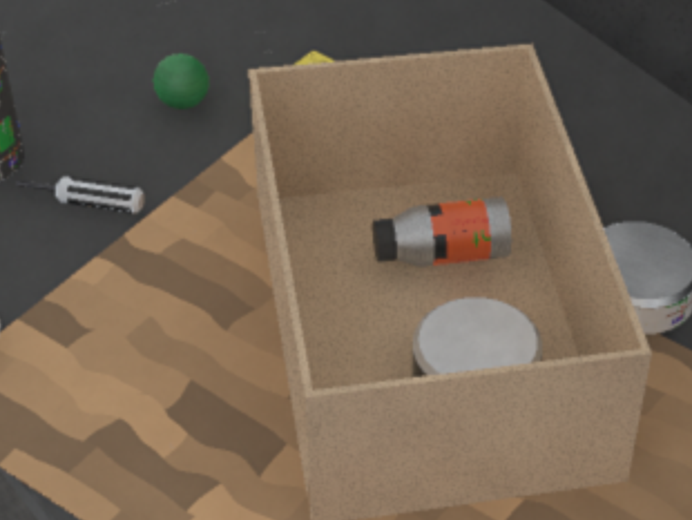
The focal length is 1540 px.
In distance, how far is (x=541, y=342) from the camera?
1.00 meters

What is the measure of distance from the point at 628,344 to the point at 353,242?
0.27m

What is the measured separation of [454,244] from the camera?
1.07 m

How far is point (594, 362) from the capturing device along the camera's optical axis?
0.87 meters

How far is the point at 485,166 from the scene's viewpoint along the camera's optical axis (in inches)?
45.48

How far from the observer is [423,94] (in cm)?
109.9

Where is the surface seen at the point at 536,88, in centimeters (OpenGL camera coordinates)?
(13.3, 12.0, -106.7)

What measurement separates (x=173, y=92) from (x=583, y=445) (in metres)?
0.46

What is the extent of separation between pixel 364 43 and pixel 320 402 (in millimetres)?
505

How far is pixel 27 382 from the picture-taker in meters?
1.03

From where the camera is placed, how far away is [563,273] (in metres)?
1.05

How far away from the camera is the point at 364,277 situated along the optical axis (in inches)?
42.80

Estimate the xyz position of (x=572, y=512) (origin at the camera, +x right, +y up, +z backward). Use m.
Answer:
(0.140, -0.156, -0.942)

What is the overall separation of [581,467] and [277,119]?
33.6 cm

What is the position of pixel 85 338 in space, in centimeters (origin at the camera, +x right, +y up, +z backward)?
(-17.5, -5.3, -105.4)

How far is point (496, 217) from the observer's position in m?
1.07
